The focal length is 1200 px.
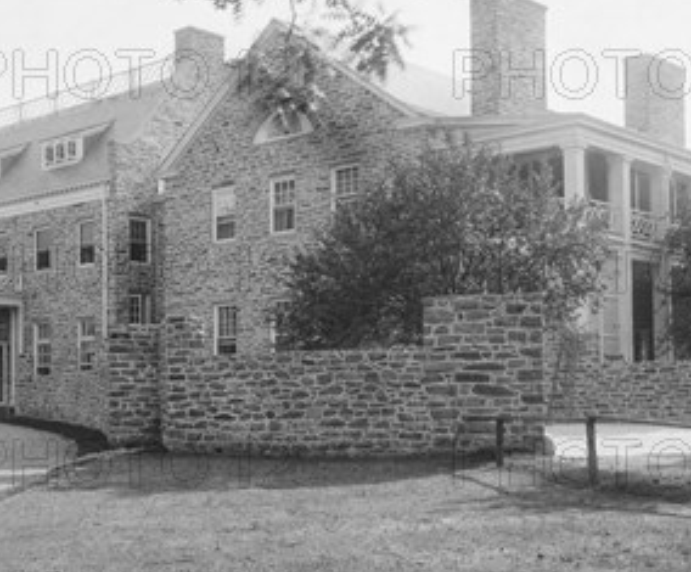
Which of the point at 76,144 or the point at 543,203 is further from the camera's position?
the point at 76,144

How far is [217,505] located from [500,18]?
1769 cm

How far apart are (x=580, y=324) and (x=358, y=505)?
44.6 ft

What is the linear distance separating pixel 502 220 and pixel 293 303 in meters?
3.78

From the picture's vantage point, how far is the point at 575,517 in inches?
423

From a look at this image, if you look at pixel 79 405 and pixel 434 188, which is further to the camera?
pixel 79 405

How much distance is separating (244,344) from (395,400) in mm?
14104

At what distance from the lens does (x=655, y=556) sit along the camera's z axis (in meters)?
9.11

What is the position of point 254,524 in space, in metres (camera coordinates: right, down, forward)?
(-0.84, 2.19, 11.08)

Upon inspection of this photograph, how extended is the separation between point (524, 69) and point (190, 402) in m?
13.3

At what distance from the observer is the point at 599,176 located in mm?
30185

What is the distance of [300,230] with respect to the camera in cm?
2895

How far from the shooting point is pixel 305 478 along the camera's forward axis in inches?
576

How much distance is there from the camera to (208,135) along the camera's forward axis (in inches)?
1235

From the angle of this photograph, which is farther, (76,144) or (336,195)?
(76,144)

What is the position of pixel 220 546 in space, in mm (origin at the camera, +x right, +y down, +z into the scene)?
(-1042, 2159, 9989)

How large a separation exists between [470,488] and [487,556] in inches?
143

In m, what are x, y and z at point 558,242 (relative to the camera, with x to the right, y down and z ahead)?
(3.62, -0.76, 21.24)

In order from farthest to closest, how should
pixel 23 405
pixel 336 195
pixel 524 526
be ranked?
pixel 23 405 > pixel 336 195 > pixel 524 526

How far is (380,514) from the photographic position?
37.0 feet

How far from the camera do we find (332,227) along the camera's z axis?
2116cm

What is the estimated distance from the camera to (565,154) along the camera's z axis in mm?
25956

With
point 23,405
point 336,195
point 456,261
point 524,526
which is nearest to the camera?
point 524,526
